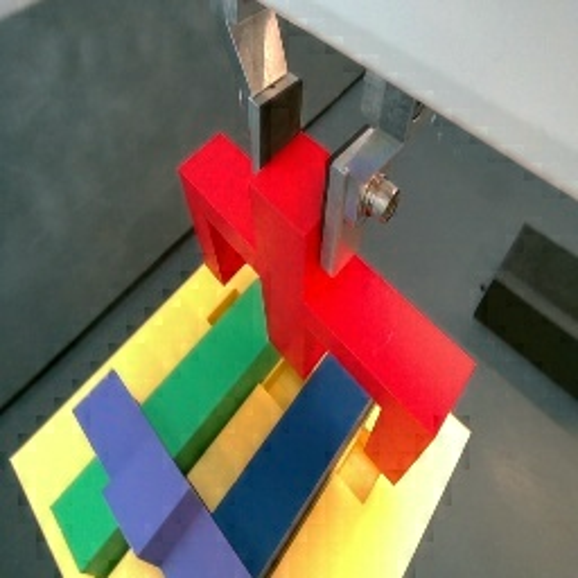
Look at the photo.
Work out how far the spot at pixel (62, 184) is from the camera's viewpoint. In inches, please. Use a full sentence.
In camera coordinates, the spot at pixel (62, 184) has a depth of 13.1 in.
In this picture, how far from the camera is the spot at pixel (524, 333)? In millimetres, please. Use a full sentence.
From where the picture was taken, the spot at pixel (524, 333) is about 313 mm away.
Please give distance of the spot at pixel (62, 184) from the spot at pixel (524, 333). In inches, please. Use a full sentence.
The spot at pixel (62, 184) and the spot at pixel (524, 333) are 17.3 in apart.
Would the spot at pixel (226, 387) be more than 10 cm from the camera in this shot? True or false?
True
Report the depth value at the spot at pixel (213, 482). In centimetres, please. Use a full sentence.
From where the picture was taken, the spot at pixel (213, 482) is about 23.5 cm away.
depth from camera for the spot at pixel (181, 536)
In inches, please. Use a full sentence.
The spot at pixel (181, 536) has a depth from the camera of 7.0 in.
